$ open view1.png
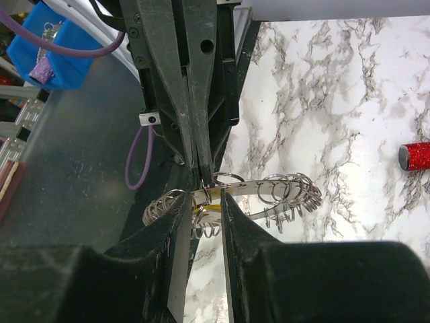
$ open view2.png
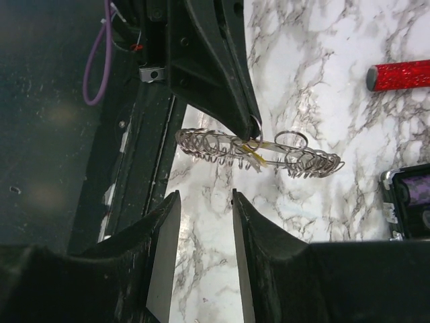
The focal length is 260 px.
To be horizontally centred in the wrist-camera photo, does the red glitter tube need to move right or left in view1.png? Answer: left
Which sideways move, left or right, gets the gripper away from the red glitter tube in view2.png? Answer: left
